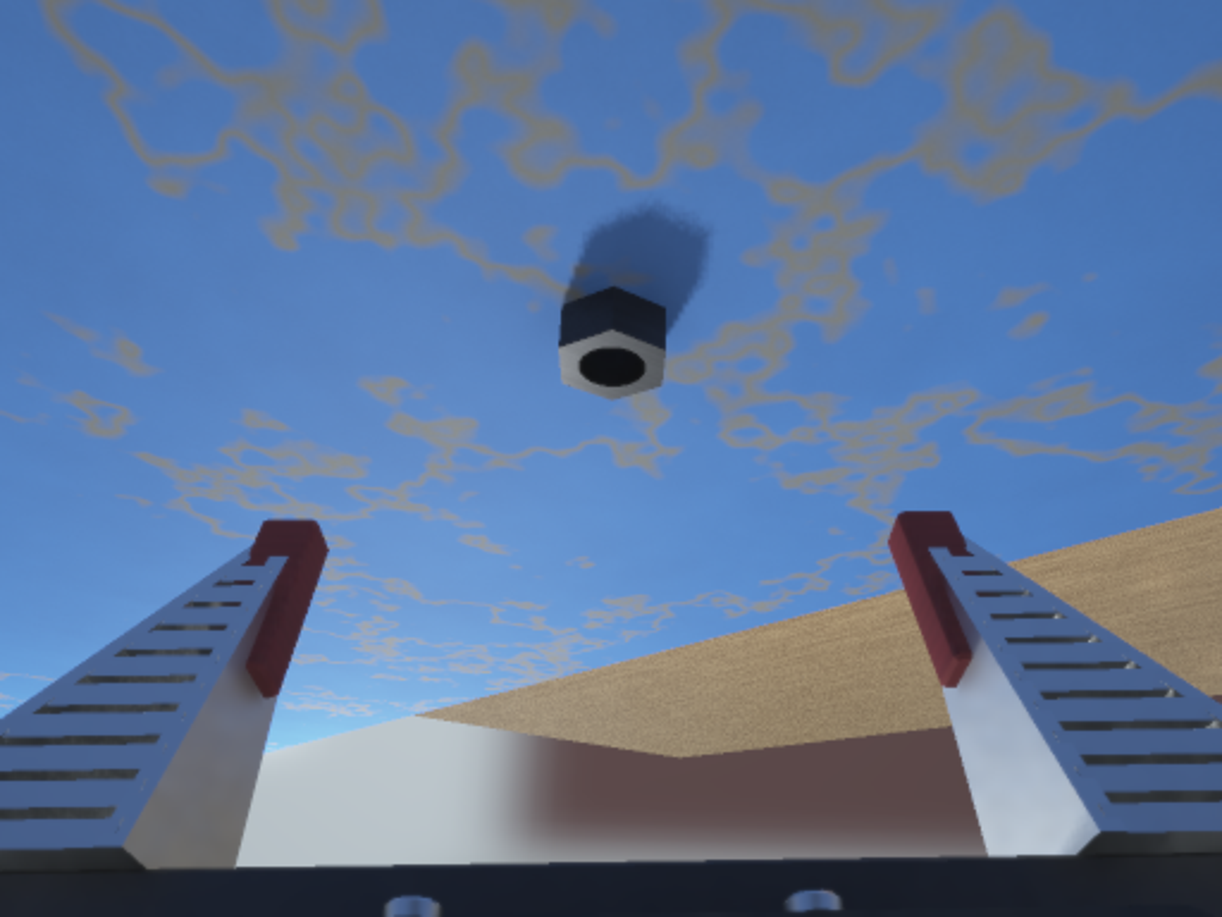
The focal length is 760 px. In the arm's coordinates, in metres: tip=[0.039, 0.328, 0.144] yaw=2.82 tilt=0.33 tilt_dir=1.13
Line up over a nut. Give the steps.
Nut: at (612, 325)
Spot straight below the gripper: (616, 278)
Error right in the picture ≈ 0.000 m
Error up in the picture ≈ -0.002 m
Picture right, in the arm's axes = (cos(yaw), sin(yaw)) = (cos(2.82), sin(2.82)) = (-0.949, 0.316)
Picture up, in the arm's axes = (-sin(yaw), cos(yaw)) = (-0.316, -0.949)
Move = error right × picture right + error up × picture up = 0.000 × (-0.949, 0.316) + (-0.002) × (-0.316, -0.949) = (0.001, 0.002) m
New position = tip + move = (0.039, 0.328) + (0.001, 0.002) = (0.040, 0.330) m
Length of the move = √(0.001² + 0.002²) = 0.002 m
Lined up to begin with (within 0.02 m)? 0.002 < 0.02, so yes
